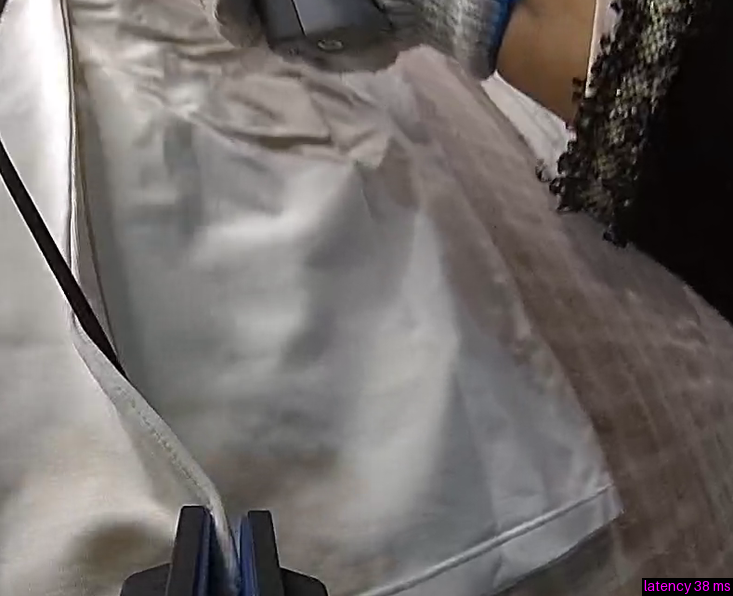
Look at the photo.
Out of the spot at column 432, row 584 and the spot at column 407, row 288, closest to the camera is the spot at column 432, row 584.
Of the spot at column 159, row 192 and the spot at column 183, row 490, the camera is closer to the spot at column 183, row 490.
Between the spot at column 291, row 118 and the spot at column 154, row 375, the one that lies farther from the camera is the spot at column 291, row 118.
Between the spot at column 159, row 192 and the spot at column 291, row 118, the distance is 10.2 centimeters.
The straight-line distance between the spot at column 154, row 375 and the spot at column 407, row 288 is 11.6 centimeters.
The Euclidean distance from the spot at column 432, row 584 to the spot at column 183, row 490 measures 8.5 centimeters.
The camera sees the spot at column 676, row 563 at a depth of 26.7 centimeters.
